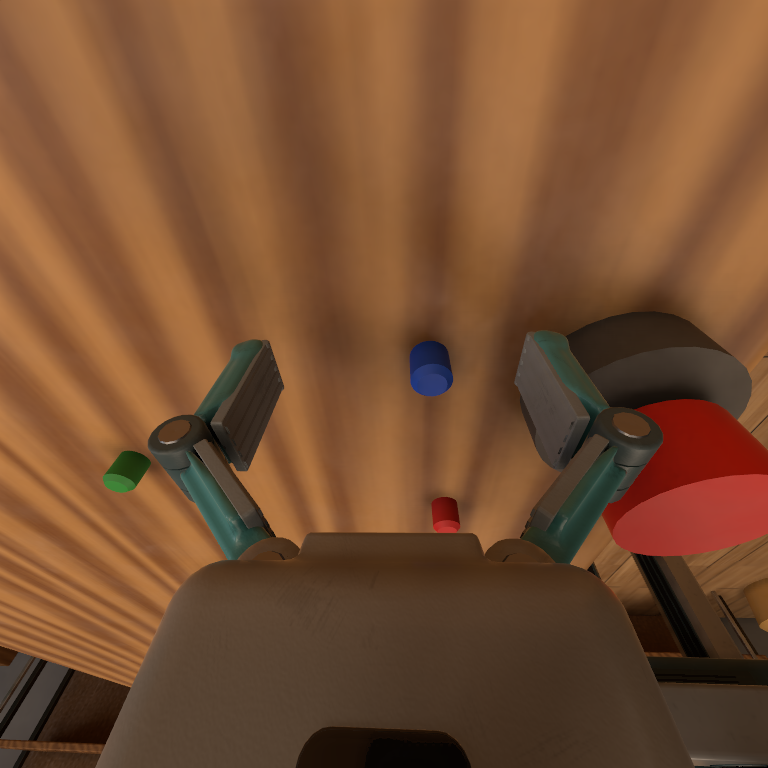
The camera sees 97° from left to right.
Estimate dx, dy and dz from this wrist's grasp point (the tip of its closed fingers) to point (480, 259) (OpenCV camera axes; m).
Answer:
(0.035, -0.042, 0.005)

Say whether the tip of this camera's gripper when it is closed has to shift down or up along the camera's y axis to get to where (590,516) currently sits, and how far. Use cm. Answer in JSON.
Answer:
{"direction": "down", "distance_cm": 4.0}

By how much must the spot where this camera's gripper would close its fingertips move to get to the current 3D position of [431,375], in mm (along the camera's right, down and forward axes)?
(17, 6, 17)

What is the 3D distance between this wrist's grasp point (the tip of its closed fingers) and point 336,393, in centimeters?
6.7

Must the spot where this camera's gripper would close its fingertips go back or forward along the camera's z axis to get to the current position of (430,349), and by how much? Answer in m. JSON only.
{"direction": "forward", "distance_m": 0.026}

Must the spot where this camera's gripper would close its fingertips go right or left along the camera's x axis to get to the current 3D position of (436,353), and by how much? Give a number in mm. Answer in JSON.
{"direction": "right", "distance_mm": 20}

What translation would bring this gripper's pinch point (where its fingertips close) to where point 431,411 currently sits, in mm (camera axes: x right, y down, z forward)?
(23, 26, 64)

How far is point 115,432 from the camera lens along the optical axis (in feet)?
0.728

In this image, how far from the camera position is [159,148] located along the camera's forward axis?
119 millimetres

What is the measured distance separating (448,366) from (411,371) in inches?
0.68

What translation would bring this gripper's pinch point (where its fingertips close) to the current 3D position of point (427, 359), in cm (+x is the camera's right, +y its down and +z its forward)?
(1.5, -0.2, 2.0)

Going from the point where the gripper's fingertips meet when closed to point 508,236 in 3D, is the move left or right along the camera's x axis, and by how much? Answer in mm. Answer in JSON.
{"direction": "right", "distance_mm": 44}

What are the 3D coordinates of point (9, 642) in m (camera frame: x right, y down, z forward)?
(-0.701, 0.484, 0.636)

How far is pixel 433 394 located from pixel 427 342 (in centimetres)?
2.6

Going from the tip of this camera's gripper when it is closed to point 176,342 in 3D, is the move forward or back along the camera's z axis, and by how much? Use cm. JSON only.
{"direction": "forward", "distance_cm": 3.7}

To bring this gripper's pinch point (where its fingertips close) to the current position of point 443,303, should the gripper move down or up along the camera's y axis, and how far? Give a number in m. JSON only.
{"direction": "up", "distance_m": 0.027}

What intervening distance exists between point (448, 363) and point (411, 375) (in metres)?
0.018

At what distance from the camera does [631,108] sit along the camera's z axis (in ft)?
0.354

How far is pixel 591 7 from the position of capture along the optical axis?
0.094m

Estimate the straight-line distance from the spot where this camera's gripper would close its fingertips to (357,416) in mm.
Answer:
77
